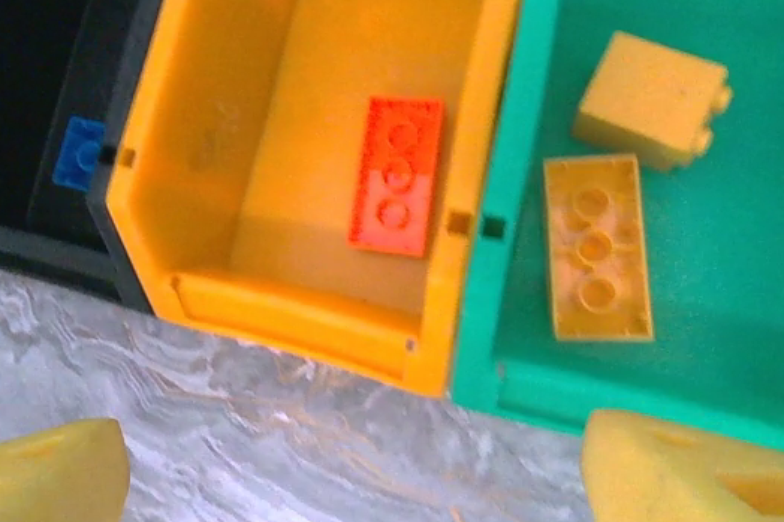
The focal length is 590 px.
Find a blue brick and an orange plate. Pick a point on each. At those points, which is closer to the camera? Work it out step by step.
Blue brick: pixel (81, 150), depth ≈ 26.6 cm
Orange plate: pixel (395, 174), depth ≈ 24.0 cm
Depths: 24.0 < 26.6
Closer to the camera: orange plate
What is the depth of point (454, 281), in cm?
16.4
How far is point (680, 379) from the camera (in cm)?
20.8
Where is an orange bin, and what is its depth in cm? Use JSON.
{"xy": [256, 41], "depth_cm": 24.6}
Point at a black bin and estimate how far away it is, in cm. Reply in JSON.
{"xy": [2, 27], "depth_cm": 26.6}
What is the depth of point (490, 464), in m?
0.225
